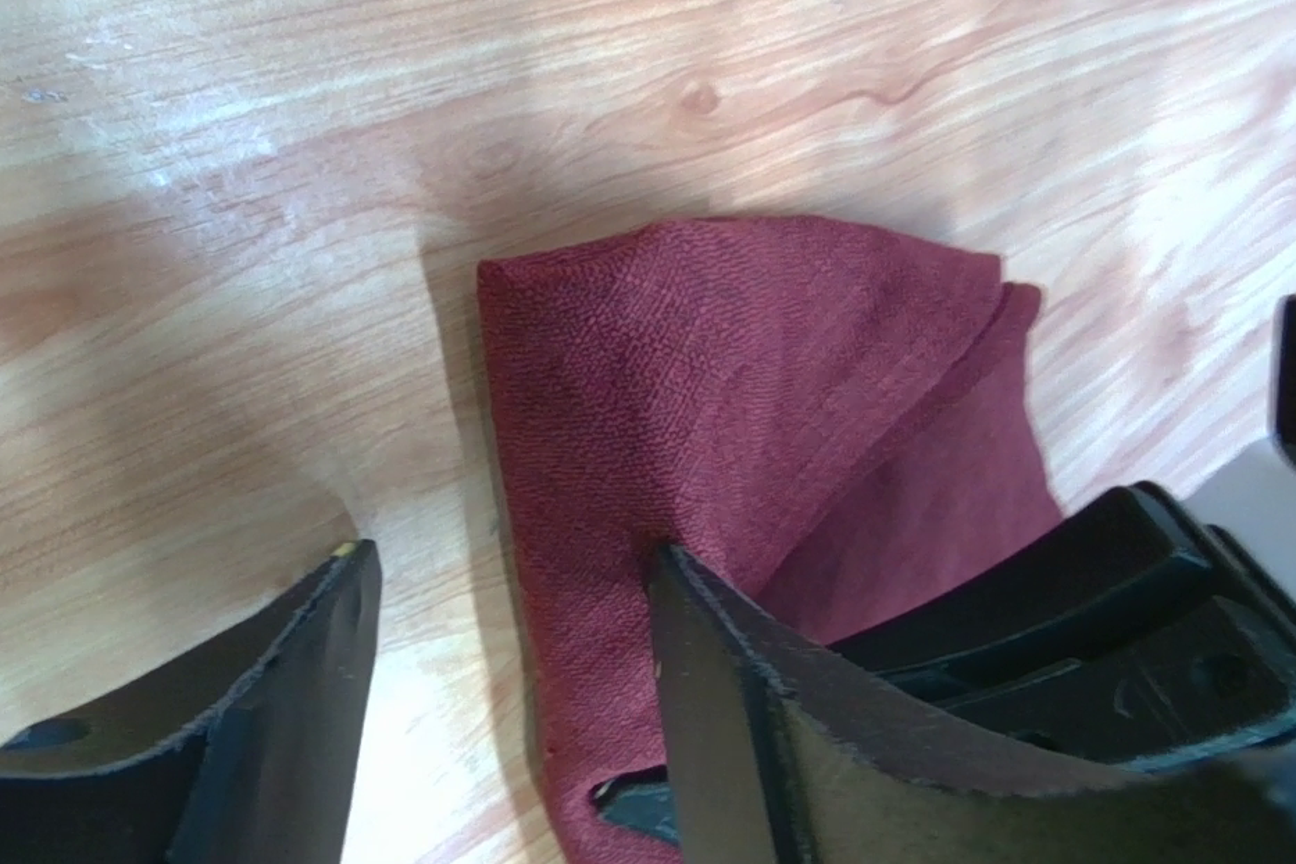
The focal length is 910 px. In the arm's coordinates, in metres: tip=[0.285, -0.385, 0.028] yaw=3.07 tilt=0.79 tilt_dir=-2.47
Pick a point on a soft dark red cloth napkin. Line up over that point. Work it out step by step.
Soft dark red cloth napkin: at (756, 370)
Where the gripper would land: (454, 528)
Error right in the image ≈ 0.064 m
Error up in the image ≈ 0.023 m
Image right, in the arm's axes = (cos(yaw), sin(yaw)) = (cos(3.07), sin(3.07)) = (-0.997, 0.072)
Image up, in the arm's axes = (-sin(yaw), cos(yaw)) = (-0.072, -0.997)
Move = error right × image right + error up × image up = 0.064 × (-0.997, 0.072) + 0.023 × (-0.072, -0.997) = (-0.065, -0.018) m
Target = tip + move = (0.285, -0.385) + (-0.065, -0.018) = (0.220, -0.403) m
Distance to move = √((-0.065)² + (-0.018)²) = 0.067 m
Lined up to begin with (within 0.02 m)? 0.067 ≥ 0.02, so no
